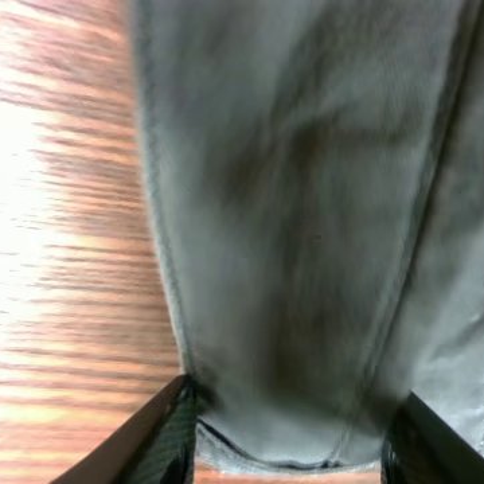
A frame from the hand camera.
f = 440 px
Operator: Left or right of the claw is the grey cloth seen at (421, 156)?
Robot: It's right for the grey cloth seen at (421, 156).
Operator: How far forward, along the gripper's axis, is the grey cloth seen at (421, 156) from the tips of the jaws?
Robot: Still 0.3 inches.
